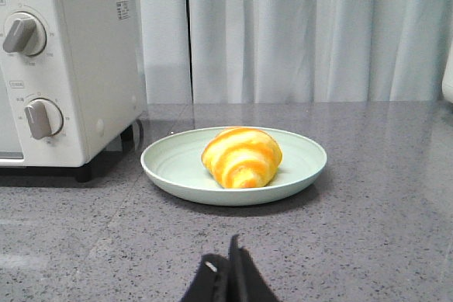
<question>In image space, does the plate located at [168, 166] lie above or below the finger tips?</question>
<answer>In the photo, the plate located at [168, 166] is above the finger tips.</answer>
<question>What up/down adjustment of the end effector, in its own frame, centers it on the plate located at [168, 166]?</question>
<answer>You'd move 0.070 m down.</answer>
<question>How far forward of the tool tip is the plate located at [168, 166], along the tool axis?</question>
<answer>Roughly 0.314 m.</answer>
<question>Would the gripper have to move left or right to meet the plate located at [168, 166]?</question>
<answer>Left, I think.</answer>
